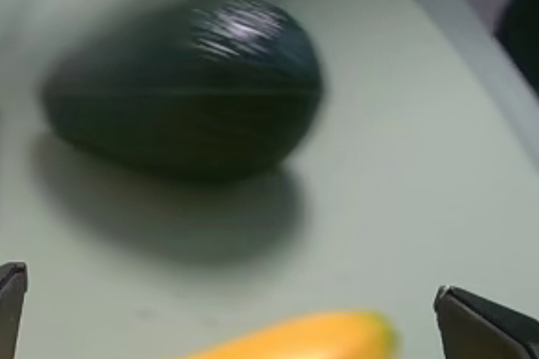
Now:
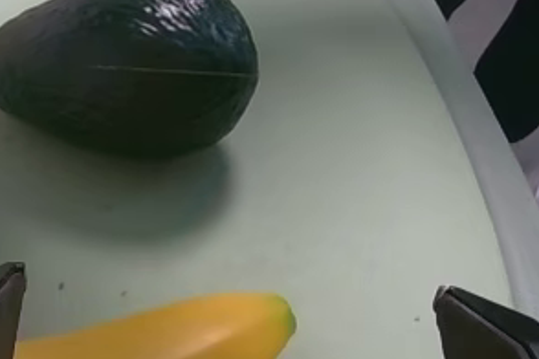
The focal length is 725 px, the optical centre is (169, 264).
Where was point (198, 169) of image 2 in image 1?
[269, 190]
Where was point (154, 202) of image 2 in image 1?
[226, 226]
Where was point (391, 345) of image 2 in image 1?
hidden
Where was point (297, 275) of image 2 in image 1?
[382, 292]
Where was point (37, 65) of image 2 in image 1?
[106, 93]
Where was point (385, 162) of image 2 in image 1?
[452, 173]
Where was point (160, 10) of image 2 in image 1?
[228, 29]
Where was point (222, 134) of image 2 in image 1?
[293, 154]
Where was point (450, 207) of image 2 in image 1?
[524, 215]
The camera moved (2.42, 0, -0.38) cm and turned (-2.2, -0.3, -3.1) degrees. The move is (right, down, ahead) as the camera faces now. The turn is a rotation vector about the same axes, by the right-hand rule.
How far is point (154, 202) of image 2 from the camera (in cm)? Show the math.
Same point in image 1: (226, 226)
Lens distortion: small
With the camera's turn undone = (226, 226) rotated by (2.2, 0.3, 3.1) degrees = (233, 201)
Parallax in x = 233 - 154 = 79 px
Pixels from centre = 233 - 169 = 64 px
Depth = (focal length × move right - pixels from centre × move ahead) / parallax = (725 × 2.42 - 64 × (-0.38)) / 79 = (1754.5 - (-24.32)) / 79 = 1778.82 / 79 = 22.5 cm
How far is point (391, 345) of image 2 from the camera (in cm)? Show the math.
Same point in image 1: hidden, so can't triangulate
Depth ≈ 19.5 cm
